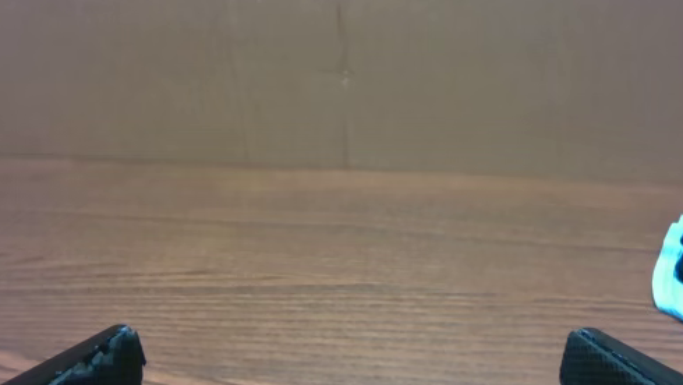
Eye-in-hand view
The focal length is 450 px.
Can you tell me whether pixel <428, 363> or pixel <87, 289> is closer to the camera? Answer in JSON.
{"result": "pixel <428, 363>"}
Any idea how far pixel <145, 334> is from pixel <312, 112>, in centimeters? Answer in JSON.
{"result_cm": 35.8}
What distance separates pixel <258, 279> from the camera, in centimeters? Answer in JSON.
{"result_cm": 42.5}
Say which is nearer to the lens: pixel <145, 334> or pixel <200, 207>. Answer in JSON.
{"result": "pixel <145, 334>"}
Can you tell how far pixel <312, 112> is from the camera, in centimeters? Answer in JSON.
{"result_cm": 62.0}
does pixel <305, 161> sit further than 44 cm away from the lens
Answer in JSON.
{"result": true}
